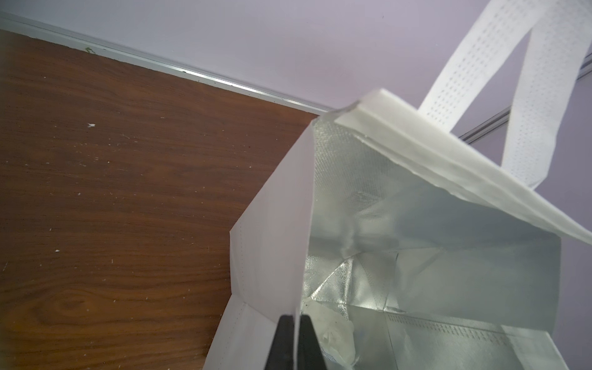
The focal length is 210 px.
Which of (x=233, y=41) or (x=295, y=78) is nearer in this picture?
(x=233, y=41)

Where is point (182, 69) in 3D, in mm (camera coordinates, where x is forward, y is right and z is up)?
(416, -221, 210)

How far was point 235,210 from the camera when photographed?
347 millimetres

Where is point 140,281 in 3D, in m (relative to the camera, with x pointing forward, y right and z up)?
(0.259, -0.198, -0.115)

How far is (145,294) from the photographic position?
0.256 meters

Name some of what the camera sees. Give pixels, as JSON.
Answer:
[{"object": "pale crinkled pouch", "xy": [335, 333]}]

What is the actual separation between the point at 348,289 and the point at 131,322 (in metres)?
0.299

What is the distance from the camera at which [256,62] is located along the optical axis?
44.4cm

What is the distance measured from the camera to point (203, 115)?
397 mm

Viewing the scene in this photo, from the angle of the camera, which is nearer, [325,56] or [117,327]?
[117,327]

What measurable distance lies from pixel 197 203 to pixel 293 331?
293mm

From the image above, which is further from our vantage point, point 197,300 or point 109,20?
point 109,20

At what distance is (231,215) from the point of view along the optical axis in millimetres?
341

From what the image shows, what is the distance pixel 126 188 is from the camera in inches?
11.64

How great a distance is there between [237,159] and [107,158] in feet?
0.609

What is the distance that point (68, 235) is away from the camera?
25.0 cm

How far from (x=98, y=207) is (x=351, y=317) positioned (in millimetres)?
393

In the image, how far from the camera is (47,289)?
225 millimetres
